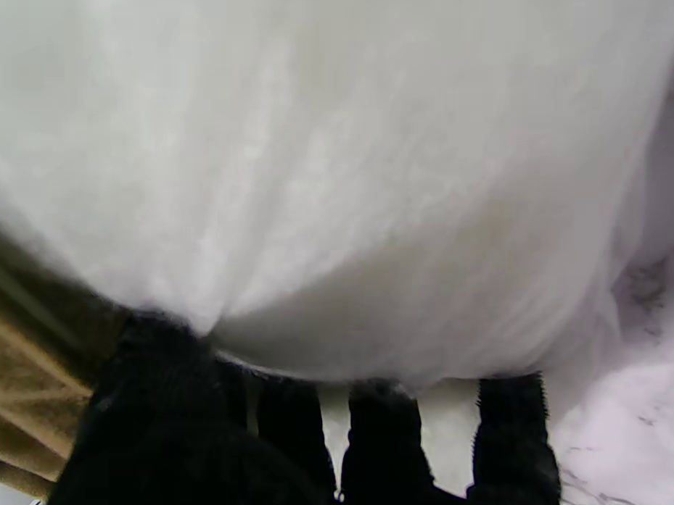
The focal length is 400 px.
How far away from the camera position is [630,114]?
3.46 inches

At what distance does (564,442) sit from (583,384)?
40 mm

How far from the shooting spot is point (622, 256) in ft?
0.38

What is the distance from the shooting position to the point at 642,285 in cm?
12.5

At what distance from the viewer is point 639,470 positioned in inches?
6.25

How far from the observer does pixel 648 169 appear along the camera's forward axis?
0.351 feet

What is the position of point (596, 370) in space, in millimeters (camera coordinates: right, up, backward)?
(91, -42, -143)

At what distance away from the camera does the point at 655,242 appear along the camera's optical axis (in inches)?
4.64

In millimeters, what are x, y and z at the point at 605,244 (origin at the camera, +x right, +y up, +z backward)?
(67, 2, -104)

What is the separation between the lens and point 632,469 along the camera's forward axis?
0.525 ft

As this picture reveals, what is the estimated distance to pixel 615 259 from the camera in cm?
11.6

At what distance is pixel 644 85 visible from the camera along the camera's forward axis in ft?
0.29

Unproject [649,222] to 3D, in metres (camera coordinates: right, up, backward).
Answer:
(0.086, 0.008, -0.115)
